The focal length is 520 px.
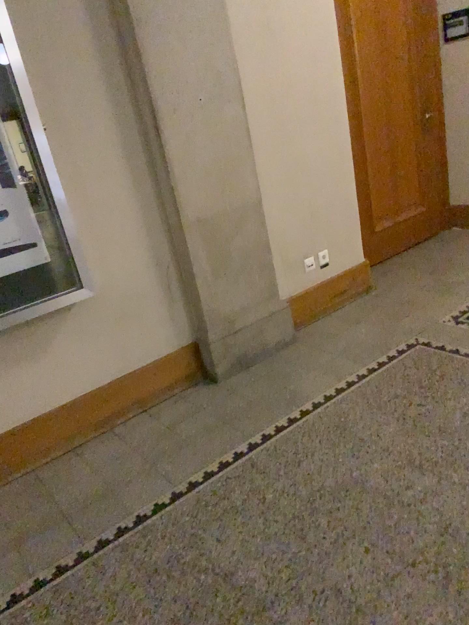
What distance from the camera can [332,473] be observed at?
2.01 m

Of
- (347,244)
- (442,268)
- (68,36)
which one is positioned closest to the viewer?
(68,36)

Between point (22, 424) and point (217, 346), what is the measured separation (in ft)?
3.48

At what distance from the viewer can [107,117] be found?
2.43 metres

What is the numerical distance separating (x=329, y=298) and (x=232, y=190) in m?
1.12

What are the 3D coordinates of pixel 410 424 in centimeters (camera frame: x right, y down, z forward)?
(75, 51, 219)

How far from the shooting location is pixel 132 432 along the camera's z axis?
2605 mm

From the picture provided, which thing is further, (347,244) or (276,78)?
(347,244)

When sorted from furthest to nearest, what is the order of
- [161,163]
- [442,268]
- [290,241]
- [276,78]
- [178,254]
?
[442,268] > [290,241] > [276,78] > [178,254] > [161,163]

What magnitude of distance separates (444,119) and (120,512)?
13.2ft

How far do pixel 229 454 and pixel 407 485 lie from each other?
2.47 ft

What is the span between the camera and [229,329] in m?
2.90

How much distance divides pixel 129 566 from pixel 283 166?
2260 millimetres

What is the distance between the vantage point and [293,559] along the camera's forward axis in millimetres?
1673

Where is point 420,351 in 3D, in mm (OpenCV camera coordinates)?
(1007, 247, 2787)

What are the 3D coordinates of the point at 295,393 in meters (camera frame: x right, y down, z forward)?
(0.32, 0.45, 2.63)

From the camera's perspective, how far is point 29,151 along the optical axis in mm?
2156

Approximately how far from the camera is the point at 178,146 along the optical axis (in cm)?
254

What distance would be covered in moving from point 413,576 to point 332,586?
0.78ft

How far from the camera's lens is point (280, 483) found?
201 cm

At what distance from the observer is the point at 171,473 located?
221 centimetres

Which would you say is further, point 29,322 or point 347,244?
point 347,244

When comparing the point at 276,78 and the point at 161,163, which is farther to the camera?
the point at 276,78
